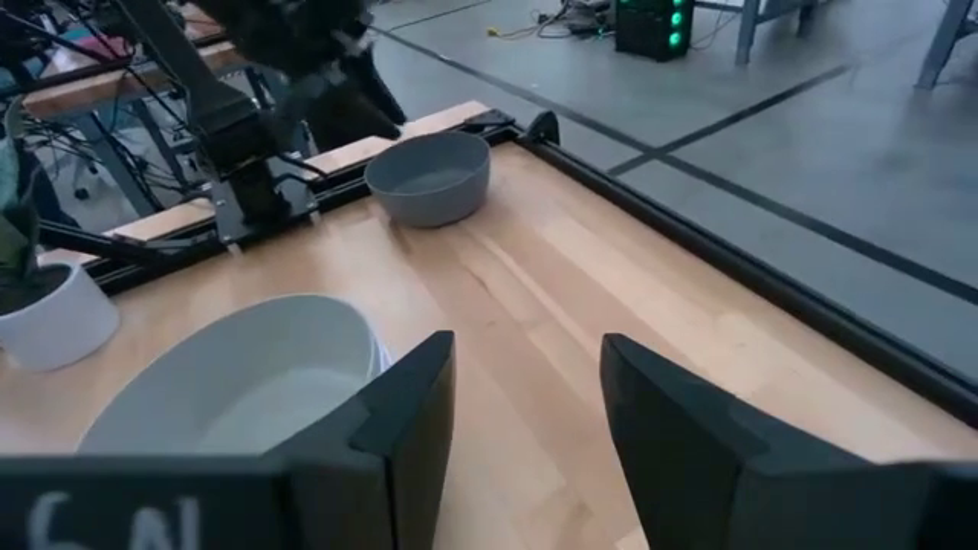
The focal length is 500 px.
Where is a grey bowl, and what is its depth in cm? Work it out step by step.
Position in the image: (425, 176)
Endpoints: (365, 179), (488, 179)
Size in the image = 488 - 365 = 123 px
Actual size: about 15.9 cm
Depth = focal length * actual size / size in the image = 500 * 15.9 / 123 = 64.6 cm
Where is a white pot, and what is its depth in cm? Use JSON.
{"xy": [58, 329], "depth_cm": 48.8}
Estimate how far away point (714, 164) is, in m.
2.291
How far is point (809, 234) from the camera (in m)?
1.817
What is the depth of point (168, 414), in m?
0.288
